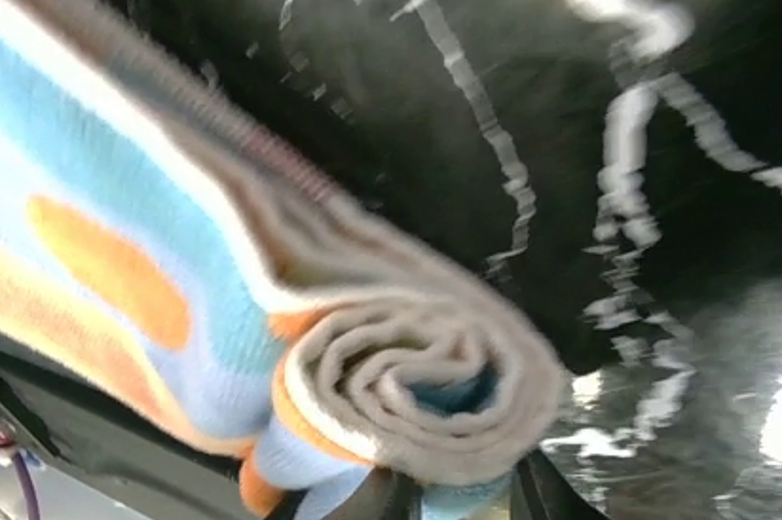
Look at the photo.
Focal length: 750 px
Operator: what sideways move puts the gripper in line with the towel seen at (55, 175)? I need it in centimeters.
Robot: It comes to 8.3 cm to the left.
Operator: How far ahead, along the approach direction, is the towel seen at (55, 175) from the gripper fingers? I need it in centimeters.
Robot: Looks like 4.4 cm.
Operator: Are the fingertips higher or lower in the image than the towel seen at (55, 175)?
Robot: In the image, the fingertips appear lower than the towel seen at (55, 175).
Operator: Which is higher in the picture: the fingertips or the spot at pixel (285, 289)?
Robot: In the picture, the spot at pixel (285, 289) appears higher than the fingertips.
